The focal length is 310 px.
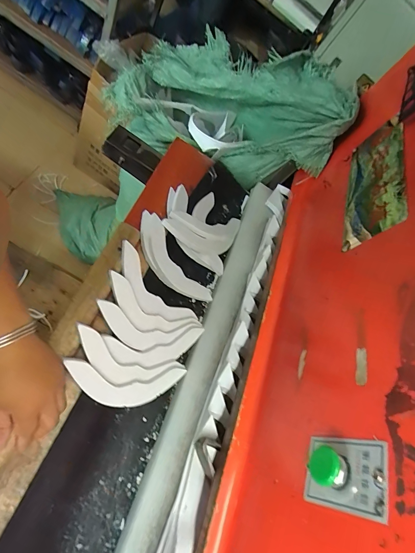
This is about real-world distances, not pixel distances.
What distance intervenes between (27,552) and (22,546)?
10mm

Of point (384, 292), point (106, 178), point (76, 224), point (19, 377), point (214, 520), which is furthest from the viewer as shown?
point (106, 178)

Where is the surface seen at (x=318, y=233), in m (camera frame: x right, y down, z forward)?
(0.264, -0.103, 0.738)

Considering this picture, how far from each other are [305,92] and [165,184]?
34.7 centimetres

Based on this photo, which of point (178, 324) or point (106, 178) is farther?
point (106, 178)

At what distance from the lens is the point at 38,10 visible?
4.193 ft

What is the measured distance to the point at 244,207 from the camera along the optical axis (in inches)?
30.01

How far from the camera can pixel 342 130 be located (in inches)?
25.50

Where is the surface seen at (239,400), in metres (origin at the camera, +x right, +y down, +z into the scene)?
(0.050, 0.192, 0.479)

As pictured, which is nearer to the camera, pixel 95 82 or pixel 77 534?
pixel 77 534

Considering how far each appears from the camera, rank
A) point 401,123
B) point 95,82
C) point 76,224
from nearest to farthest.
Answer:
point 401,123, point 95,82, point 76,224

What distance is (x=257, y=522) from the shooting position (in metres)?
0.382

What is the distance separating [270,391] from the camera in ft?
2.447

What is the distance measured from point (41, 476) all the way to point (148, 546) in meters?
0.164

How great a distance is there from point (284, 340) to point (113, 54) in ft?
4.000

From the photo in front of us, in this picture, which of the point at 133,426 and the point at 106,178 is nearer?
the point at 133,426

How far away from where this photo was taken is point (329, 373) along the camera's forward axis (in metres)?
0.673

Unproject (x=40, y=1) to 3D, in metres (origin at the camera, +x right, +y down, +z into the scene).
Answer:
(-0.683, -1.126, 1.271)

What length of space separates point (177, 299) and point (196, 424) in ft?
0.704

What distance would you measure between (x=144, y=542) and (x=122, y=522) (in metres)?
0.041

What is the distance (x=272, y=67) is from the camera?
68.1cm

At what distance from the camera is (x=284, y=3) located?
3.730 feet

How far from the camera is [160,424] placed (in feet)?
1.610
